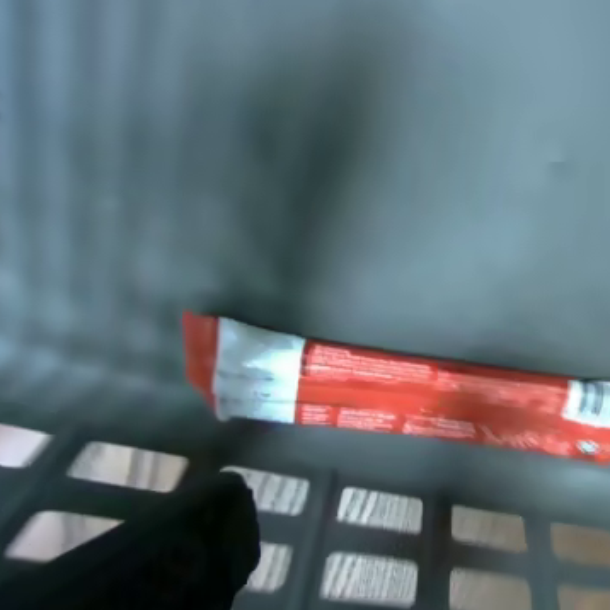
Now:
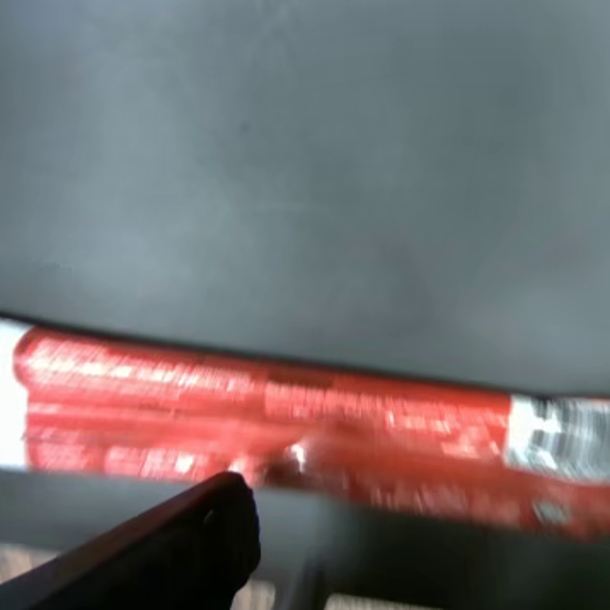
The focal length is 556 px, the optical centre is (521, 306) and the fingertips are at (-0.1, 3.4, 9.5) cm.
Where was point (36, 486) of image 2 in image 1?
[297, 430]
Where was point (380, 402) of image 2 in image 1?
[499, 383]
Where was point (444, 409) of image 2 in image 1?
[533, 386]
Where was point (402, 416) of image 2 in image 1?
[510, 391]
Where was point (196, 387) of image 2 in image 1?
[397, 374]
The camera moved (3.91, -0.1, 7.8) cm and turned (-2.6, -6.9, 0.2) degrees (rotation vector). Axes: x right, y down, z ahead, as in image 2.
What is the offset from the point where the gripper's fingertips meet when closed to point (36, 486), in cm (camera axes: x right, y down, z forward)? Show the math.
In image 1: (297, 430)
Lens distortion: small
With the camera's turn undone = (297, 430) rotated by (2.6, 6.9, -0.2) degrees = (374, 400)
Shift in x = 374 - 36 = 338 px
Pixels from centre = 374 - 521 = -147 px
Depth = (focal length · move right - pixels from centre · move ahead) / shift = (556 · 3.91 - (-147) · 7.8) / 338 = (2173.96 - (-1146.6)) / 338 = 3320.56 / 338 = 9.8 cm
Right of the camera = (x - centre x) · depth / focal length = (36 - 521) · 9.8 / 556 = -8.5 cm
Down from the camera = (y - centre y) · depth / focal length = (486 - 306) · 9.8 / 556 = 3.2 cm
Offset = (right, down, depth) - fingertips = (-8.5, 3.2, 9.8) - (-0.1, 3.4, 9.5) = (-8.4, -0.2, 0.3) cm
Between the fingers? no
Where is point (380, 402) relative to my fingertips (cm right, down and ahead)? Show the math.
In image 1: (499, 383)
Lens distortion: small
With the camera's turn undone = (499, 383) rotated by (2.6, 6.9, -0.2) degrees = (566, 358)
Shift in x = 566 - 380 = 186 px
Pixels from centre = 566 - 521 = 45 px
Depth = (focal length · move right - pixels from centre · move ahead) / shift = (556 · 3.91 - 45 · 7.8) / 186 = (2173.96 - 351) / 186 = 1822.96 / 186 = 9.8 cm
Right of the camera = (x - centre x) · depth / focal length = (380 - 521) · 9.8 / 556 = -2.5 cm
Down from the camera = (y - centre y) · depth / focal length = (402 - 306) · 9.8 / 556 = 1.7 cm
Offset = (right, down, depth) - fingertips = (-2.5, 1.7, 9.8) - (-0.1, 3.4, 9.5) = (-2.4, -1.7, 0.3) cm
Between the fingers? maybe
